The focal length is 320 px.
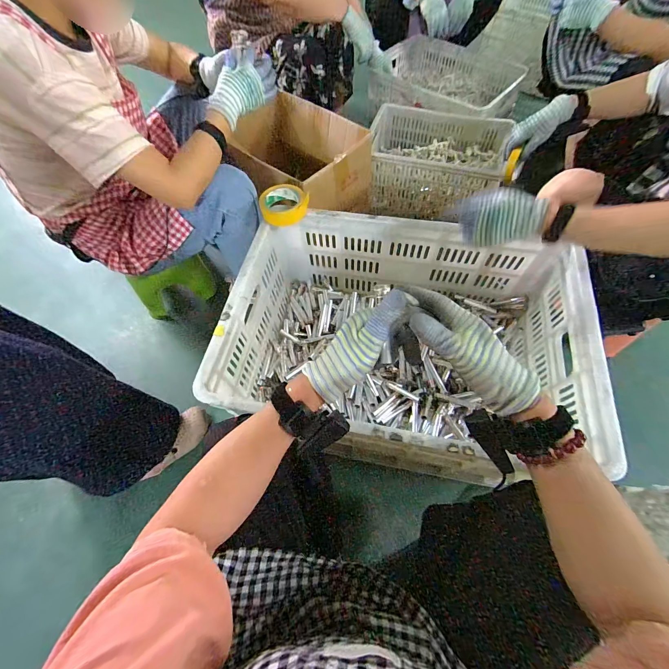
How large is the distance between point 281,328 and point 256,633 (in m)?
0.61

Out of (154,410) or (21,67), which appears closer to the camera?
(21,67)

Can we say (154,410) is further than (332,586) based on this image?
Yes

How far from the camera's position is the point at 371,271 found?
2.785 feet

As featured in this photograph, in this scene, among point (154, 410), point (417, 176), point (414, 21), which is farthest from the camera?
point (414, 21)

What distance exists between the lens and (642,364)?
1.16 m

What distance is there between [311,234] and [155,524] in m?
0.63

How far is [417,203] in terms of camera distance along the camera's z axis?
111.9 cm

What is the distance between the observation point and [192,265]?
1043 mm

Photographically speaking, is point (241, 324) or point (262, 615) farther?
point (241, 324)

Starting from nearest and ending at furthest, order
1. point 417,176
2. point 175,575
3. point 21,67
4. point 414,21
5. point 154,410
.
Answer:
point 175,575
point 21,67
point 154,410
point 417,176
point 414,21

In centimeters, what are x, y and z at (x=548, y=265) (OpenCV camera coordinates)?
(47.1, -15.2, 70.2)

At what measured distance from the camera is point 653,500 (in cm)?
67.3

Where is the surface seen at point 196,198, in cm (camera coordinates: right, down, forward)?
(-28.7, -28.2, 66.1)

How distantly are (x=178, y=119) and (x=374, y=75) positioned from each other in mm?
771

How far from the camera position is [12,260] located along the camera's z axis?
1.16m

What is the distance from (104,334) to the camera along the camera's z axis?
1054mm

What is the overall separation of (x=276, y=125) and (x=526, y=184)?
80.0 cm

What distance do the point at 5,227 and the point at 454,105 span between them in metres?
1.67

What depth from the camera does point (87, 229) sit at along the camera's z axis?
750mm

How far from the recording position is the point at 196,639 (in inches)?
10.40

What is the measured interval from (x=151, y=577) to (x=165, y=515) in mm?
73

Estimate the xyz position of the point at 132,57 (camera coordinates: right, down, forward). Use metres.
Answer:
(-0.489, -0.671, 0.771)
